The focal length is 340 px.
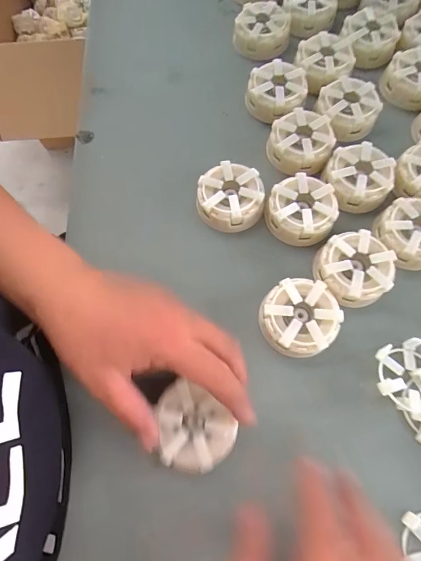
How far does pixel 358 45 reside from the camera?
353 mm

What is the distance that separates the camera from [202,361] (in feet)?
0.73

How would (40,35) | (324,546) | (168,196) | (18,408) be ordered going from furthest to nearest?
1. (40,35)
2. (168,196)
3. (18,408)
4. (324,546)

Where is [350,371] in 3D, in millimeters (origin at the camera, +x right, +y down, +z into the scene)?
(114, 74, 275)

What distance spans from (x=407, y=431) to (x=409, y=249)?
0.14 meters

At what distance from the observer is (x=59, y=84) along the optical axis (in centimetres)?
86.4

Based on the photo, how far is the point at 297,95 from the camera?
1.084ft

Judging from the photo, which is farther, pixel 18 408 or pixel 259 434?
pixel 259 434

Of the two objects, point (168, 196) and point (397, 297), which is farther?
point (168, 196)

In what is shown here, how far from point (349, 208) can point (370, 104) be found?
4.13 inches

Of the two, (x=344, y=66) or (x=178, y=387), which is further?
(x=344, y=66)

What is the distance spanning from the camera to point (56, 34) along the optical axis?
0.95 meters

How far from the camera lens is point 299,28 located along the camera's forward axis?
1.223ft

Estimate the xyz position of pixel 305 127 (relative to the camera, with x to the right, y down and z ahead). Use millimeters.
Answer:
(90, -144, 318)

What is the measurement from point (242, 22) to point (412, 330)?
0.35 meters

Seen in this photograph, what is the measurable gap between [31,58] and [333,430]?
97.7 centimetres

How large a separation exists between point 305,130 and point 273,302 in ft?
0.56

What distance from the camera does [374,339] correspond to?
280mm

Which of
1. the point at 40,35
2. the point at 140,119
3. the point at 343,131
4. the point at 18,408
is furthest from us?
the point at 40,35

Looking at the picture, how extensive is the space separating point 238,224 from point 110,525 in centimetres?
25.6

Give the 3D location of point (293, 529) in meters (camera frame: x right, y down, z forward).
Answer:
(0.046, 0.137, 0.186)

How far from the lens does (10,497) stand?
0.19 meters

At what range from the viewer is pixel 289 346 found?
10.38 inches
